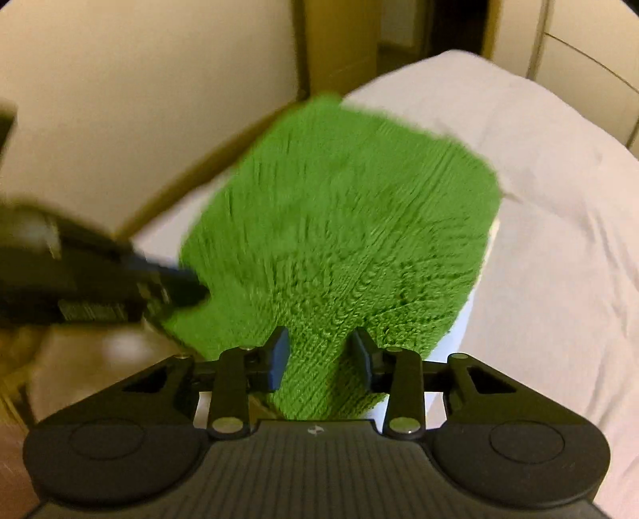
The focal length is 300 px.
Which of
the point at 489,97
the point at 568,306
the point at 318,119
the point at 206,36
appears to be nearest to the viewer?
the point at 318,119

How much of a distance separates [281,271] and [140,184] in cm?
111.6

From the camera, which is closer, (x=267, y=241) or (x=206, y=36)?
(x=267, y=241)

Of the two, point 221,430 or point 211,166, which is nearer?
point 221,430

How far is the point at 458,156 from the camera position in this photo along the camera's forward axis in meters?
0.213

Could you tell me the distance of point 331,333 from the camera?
155mm

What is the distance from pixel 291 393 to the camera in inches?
5.49

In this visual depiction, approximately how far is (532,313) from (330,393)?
260 millimetres

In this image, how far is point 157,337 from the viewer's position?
0.236 meters

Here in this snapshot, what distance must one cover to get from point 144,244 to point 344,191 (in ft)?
0.745

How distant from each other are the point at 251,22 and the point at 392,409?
52.88 inches

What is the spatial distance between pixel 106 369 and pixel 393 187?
28.6cm

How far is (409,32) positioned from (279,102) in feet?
5.713

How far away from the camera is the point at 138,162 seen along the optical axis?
919 mm

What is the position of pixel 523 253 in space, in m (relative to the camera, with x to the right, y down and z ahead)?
(0.247, -0.026, 0.303)

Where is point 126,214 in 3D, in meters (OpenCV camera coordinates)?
(-0.777, -0.240, 1.008)

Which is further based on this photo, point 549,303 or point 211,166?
point 211,166

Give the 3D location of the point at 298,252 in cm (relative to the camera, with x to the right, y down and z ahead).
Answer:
(-1.2, -1.3, 16.9)

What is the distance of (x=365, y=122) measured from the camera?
0.720 ft

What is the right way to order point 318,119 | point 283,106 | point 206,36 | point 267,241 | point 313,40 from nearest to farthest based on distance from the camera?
point 267,241, point 318,119, point 206,36, point 313,40, point 283,106

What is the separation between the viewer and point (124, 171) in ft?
2.932

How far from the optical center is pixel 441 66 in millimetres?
602

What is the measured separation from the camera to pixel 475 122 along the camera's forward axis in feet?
1.417
